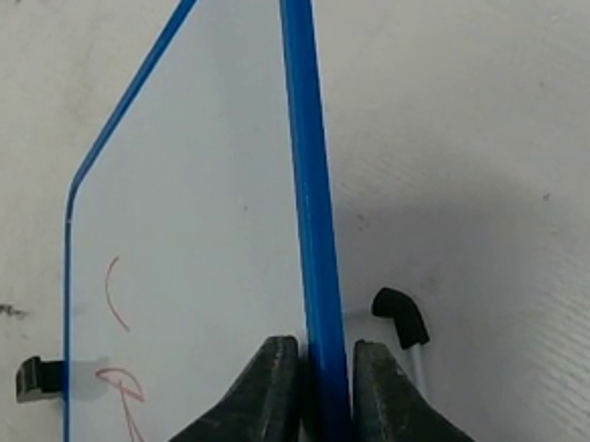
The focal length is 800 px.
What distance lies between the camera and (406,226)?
299 millimetres

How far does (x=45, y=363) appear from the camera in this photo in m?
0.334

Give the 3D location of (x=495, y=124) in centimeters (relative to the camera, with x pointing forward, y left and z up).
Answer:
(29.6, -7.5, 3.6)

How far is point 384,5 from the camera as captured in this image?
33.2 centimetres

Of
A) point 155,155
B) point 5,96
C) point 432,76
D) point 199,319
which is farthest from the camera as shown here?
point 5,96

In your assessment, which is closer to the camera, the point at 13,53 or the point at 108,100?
the point at 108,100

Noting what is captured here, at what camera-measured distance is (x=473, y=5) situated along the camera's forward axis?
0.314 m

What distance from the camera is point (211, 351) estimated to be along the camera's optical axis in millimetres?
186

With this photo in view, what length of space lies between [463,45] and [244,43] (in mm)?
153

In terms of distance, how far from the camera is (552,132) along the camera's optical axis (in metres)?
0.285

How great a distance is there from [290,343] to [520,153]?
0.177 m

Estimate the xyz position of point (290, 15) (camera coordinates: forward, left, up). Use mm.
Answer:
(158, 1, 40)

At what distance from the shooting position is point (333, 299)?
0.140m

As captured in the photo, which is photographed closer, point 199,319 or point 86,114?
point 199,319

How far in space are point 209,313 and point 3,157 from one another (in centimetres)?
25.3

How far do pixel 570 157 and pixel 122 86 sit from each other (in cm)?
20.9

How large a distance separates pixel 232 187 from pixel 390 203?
0.132 m

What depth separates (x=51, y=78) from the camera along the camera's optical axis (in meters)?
0.403

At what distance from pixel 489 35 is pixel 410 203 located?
0.238ft

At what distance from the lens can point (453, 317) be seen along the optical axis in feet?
0.926

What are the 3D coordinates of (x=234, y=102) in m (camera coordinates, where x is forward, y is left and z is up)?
(0.185, 0.014, 0.027)

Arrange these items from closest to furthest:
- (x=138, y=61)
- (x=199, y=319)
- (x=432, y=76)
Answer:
(x=199, y=319)
(x=432, y=76)
(x=138, y=61)
